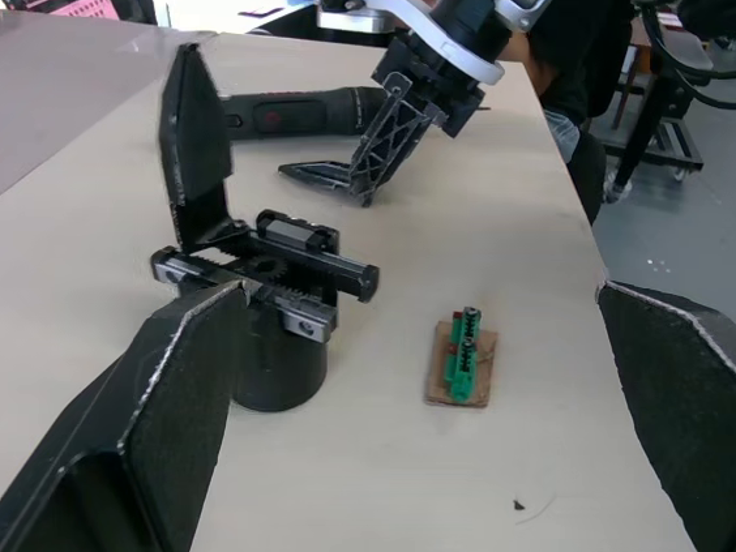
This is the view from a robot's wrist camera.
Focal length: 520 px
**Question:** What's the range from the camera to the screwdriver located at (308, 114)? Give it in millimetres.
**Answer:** 380 millimetres

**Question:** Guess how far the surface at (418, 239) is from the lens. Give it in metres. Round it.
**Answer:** 0.31 metres

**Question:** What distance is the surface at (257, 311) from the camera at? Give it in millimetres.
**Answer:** 178 millimetres

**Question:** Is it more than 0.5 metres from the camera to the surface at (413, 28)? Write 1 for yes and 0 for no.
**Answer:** 0

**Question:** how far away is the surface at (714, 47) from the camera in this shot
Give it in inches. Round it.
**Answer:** 14 inches

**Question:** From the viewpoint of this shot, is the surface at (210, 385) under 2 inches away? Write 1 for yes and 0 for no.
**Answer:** 0

